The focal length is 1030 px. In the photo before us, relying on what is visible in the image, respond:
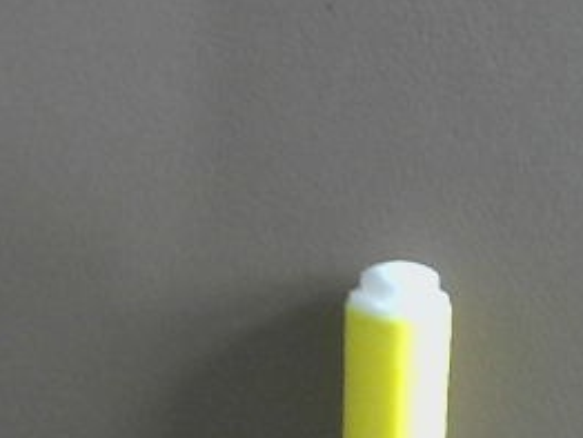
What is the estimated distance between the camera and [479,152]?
0.162m

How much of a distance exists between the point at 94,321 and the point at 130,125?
0.104 ft

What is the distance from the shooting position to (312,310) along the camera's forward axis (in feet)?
0.542

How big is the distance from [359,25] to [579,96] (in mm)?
37

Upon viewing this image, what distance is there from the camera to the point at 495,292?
165mm

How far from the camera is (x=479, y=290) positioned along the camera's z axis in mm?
165

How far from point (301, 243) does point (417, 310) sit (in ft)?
0.074

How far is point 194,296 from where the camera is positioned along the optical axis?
0.165 metres

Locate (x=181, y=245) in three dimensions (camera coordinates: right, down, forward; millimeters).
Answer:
(-17, 4, 164)

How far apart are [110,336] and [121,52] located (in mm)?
45

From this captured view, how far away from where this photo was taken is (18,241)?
0.163 meters

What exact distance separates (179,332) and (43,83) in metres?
0.045

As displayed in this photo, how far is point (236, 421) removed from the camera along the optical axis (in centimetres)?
16.8

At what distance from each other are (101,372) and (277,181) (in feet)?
0.136

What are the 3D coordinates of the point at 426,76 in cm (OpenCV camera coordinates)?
(2.1, -2.2, 16.0)

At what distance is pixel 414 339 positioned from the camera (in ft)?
0.497

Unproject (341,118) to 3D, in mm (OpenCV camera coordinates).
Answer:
(8, -16, 161)

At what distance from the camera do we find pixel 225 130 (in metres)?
0.161
